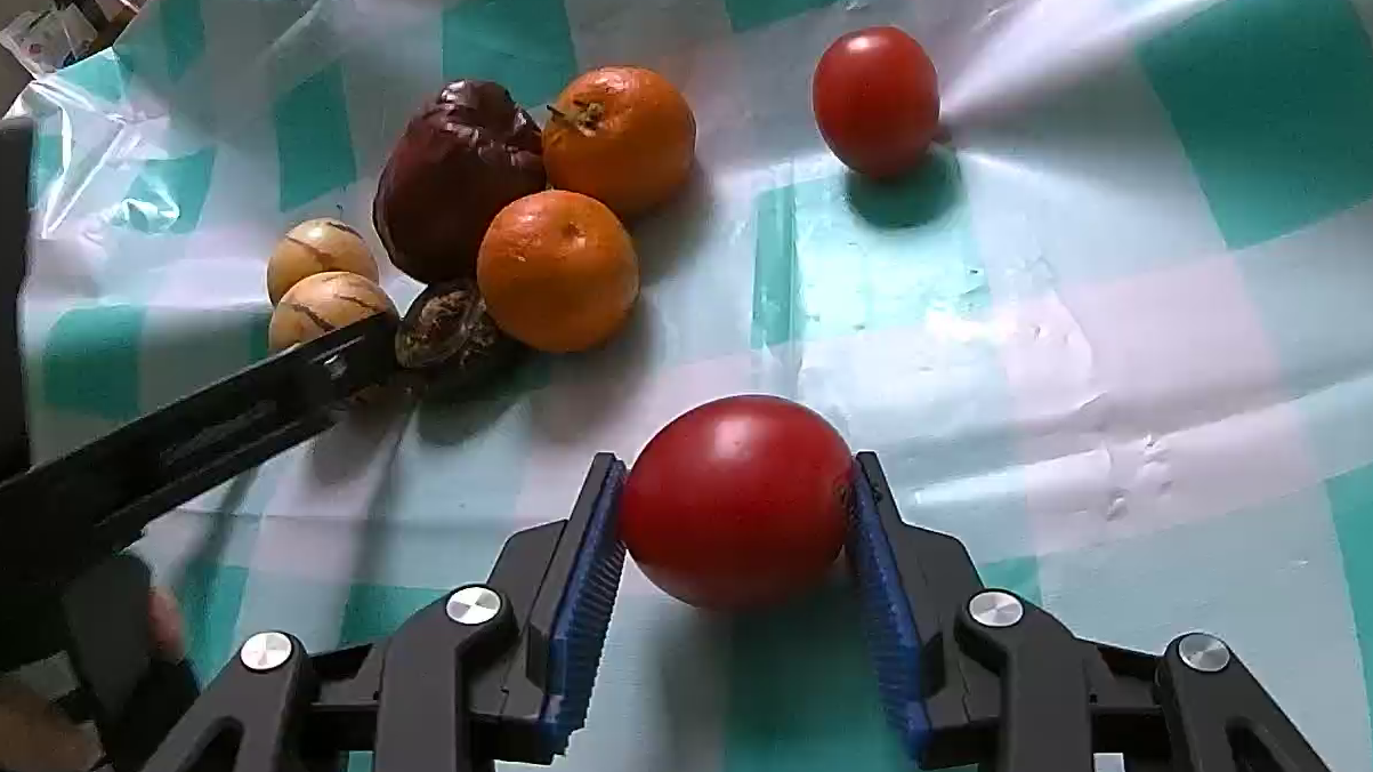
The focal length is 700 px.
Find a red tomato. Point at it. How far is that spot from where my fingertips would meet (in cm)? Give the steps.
Where the fingertips would meet: pixel (742, 494), depth ≈ 12.9 cm
Red tomato: pixel (740, 499), depth ≈ 10.2 cm
Forward = object depth - fingertip depth = 10.2 - 12.9 = -2.7 cm
Right of the fingertips ≈ -0.1 cm
Down from the fingertips ≈ -0.7 cm
Straight-line distance = √(forward² + right² + down²) = √((-2.7)² + (-0.1)² + (-0.7)²) = 2.8 cm
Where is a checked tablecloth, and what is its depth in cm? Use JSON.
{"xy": [1270, 117], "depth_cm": 12.1}
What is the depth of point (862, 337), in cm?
15.3
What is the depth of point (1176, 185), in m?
0.14
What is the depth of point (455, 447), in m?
0.18
